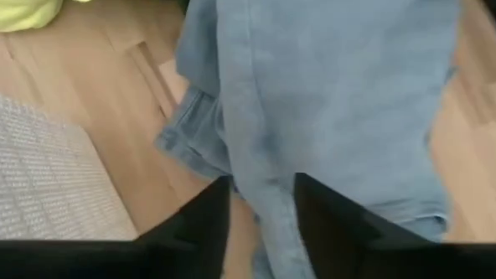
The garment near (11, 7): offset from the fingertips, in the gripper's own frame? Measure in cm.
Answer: 23.1 to the left, 8.6 up, 18.6 forward
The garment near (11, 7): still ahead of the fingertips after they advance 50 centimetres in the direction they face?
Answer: no
